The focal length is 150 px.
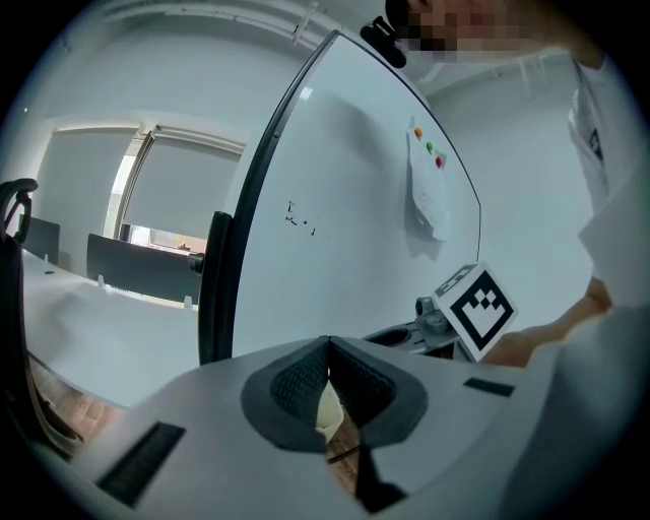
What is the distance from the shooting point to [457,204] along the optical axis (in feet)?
1.497

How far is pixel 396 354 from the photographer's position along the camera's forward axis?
7.5 centimetres

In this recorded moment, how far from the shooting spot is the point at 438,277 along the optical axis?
0.403 meters

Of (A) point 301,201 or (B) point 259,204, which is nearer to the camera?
(B) point 259,204

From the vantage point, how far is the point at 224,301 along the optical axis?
14.7 centimetres

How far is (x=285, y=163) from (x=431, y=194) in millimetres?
350

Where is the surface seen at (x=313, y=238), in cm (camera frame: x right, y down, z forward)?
(-1.7, -2.8, 19.4)

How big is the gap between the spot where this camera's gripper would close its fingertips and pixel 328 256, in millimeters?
115

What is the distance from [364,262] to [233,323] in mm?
202

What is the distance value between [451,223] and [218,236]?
0.610 m

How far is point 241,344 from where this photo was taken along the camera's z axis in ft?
0.530

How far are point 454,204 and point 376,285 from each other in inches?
18.76

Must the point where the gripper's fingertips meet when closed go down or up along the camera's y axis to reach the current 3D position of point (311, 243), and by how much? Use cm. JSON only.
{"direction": "up", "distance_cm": 7.5}

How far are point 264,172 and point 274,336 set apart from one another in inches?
7.97

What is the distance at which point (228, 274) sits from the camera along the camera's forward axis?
0.146 meters

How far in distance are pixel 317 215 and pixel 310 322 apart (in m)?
0.147

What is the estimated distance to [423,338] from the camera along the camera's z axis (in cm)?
13.6

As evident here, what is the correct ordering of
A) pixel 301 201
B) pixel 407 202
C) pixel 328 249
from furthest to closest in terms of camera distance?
1. pixel 407 202
2. pixel 328 249
3. pixel 301 201

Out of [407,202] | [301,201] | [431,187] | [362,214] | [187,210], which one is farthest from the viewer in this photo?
[187,210]

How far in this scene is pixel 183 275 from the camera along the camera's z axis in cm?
61.2

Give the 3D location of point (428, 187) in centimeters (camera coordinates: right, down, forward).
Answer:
(24.8, -17.8, 31.4)

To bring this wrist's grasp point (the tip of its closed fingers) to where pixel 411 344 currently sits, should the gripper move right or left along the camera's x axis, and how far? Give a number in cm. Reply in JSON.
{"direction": "right", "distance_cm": 8.2}

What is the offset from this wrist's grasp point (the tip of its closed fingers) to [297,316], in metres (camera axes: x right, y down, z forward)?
(-0.047, 0.022, 0.086)

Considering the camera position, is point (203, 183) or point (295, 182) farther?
point (203, 183)

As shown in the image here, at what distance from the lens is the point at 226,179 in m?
0.817

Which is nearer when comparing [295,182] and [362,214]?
[295,182]

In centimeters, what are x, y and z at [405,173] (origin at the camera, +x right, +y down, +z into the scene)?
(16.7, -18.4, 27.7)
